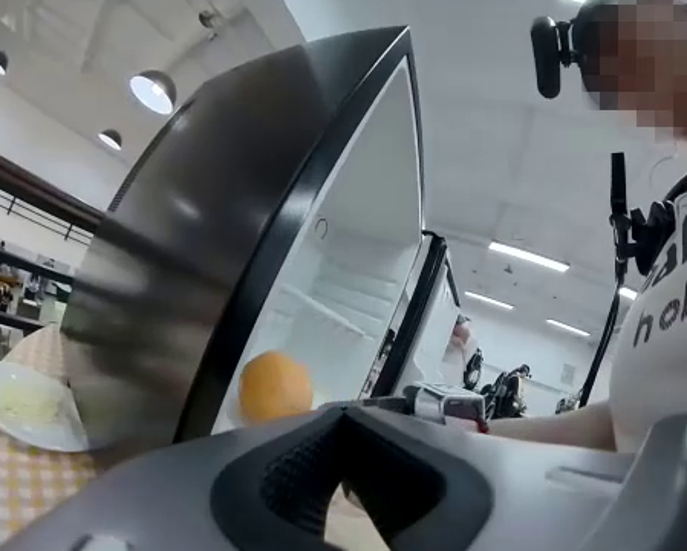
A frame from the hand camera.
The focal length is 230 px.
**Question:** Where in the image can you see an orange?
**Answer:** 274,384

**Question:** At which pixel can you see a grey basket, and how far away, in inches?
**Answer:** I don't see a grey basket.

**Question:** Need depth of the surface at 302,176 from the camera. In inches, please.
**Answer:** It's roughly 4.5 inches from the lens.

**Question:** Depth estimate for the surface at 531,317, please. In inches, please.
**Answer:** Estimated at 194.3 inches.

